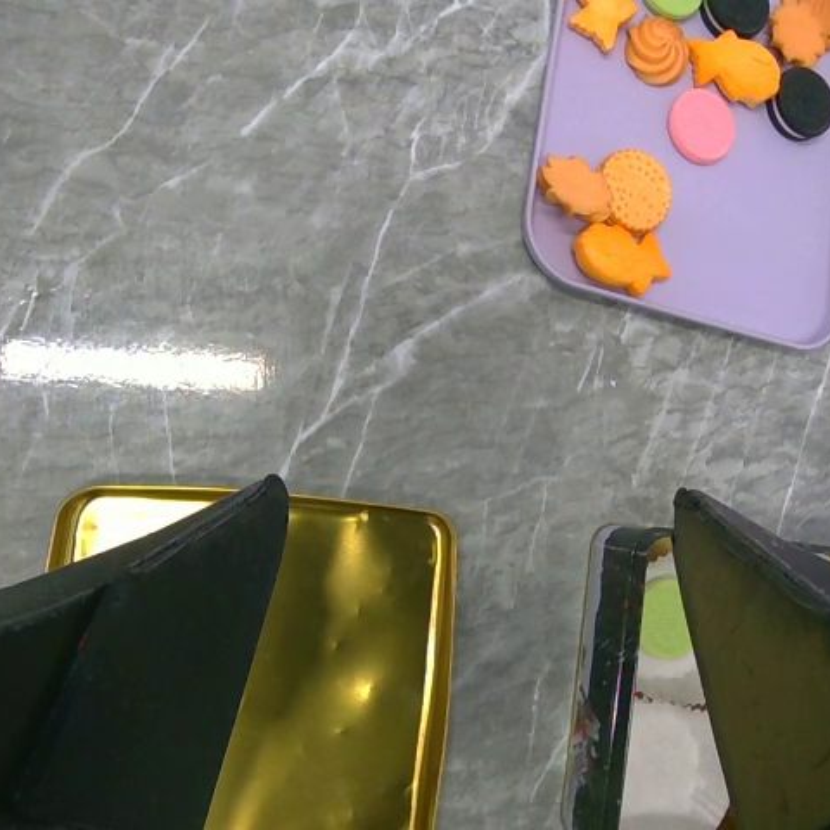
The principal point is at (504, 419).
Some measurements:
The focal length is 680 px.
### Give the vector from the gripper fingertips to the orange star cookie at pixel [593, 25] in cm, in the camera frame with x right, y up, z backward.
5.7, 24.3, -23.4

